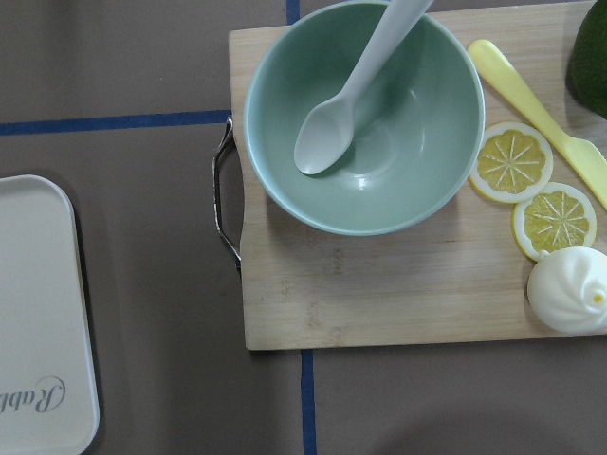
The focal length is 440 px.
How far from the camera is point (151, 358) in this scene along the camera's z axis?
34.4 centimetres

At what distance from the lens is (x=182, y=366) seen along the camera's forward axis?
1.124ft

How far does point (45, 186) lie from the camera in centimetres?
34.6

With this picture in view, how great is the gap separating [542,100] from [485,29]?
0.065 m

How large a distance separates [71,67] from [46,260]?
0.155 meters

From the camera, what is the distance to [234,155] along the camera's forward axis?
34.0cm

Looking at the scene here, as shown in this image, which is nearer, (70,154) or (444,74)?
(444,74)

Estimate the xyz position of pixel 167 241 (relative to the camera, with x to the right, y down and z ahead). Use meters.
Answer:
(-0.108, 0.012, 0.344)

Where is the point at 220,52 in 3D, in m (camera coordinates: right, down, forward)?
(-0.066, -0.135, 0.342)

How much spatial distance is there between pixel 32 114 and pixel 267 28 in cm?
20.1

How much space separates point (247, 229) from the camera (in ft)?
1.065

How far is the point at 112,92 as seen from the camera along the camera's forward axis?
13.66 inches

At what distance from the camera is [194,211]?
0.343 m

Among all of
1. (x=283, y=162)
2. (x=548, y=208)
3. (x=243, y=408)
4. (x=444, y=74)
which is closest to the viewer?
(x=444, y=74)

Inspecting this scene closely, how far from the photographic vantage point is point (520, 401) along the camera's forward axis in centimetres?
32.4

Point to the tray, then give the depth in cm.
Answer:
[42, 303], 34.8 cm

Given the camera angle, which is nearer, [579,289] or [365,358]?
[579,289]

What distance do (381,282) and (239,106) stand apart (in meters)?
0.167
